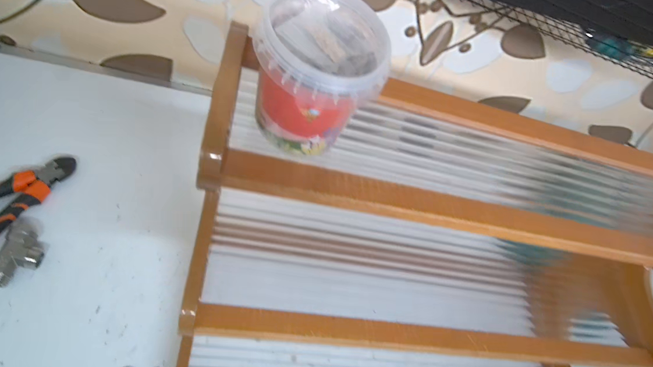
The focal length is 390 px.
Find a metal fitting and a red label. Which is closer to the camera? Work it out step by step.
Metal fitting: pixel (18, 251), depth ≈ 39.1 cm
Red label: pixel (301, 108), depth ≈ 19.2 cm
Compare the depths: 19.2 < 39.1
Closer to the camera: red label
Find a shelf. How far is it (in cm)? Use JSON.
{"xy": [475, 205], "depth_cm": 25.3}
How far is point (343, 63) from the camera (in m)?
0.193
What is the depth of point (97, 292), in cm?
41.3
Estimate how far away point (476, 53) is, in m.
0.578
